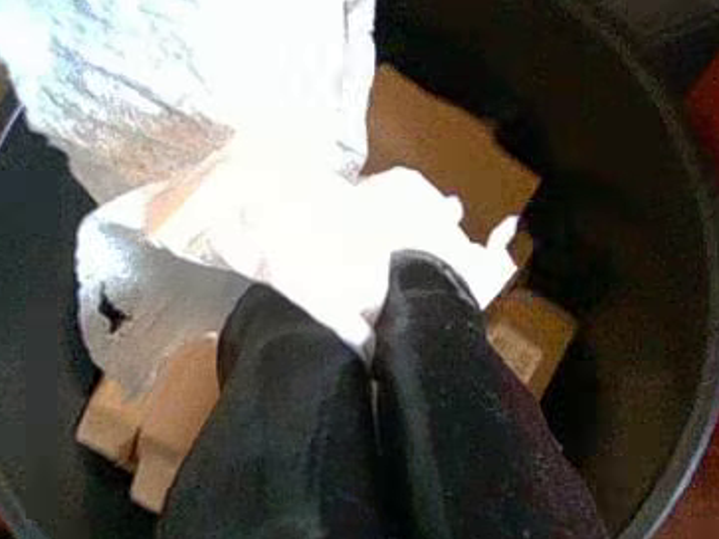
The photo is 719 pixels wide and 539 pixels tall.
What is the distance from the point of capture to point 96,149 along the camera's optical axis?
0.10 metres

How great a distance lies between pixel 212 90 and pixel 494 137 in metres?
0.32

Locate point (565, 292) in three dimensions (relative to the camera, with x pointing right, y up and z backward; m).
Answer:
(0.106, -0.012, -0.415)

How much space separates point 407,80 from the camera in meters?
0.39

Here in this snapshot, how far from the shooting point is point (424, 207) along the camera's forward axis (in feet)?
0.37

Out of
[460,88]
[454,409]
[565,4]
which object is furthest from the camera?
[460,88]

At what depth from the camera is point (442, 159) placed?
395mm

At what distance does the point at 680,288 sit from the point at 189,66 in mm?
251

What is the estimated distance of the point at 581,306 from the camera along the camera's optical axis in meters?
0.40

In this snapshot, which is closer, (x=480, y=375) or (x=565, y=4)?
(x=480, y=375)

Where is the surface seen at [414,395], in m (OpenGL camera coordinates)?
(0.004, -0.010, -0.064)

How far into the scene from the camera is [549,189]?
394mm

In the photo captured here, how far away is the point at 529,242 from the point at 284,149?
1.122 feet

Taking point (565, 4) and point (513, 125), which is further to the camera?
point (513, 125)

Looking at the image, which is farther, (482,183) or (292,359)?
(482,183)

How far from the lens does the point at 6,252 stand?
334 mm

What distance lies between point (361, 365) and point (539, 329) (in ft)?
1.19

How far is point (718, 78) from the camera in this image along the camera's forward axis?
0.32m

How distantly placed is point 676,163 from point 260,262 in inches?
9.89

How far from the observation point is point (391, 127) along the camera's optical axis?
1.273 feet

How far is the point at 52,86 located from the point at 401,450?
67mm

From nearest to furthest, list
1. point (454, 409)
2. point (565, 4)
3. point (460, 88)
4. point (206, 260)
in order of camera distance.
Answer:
point (454, 409)
point (206, 260)
point (565, 4)
point (460, 88)

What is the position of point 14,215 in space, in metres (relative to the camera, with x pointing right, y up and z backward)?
(-0.146, 0.023, -0.334)
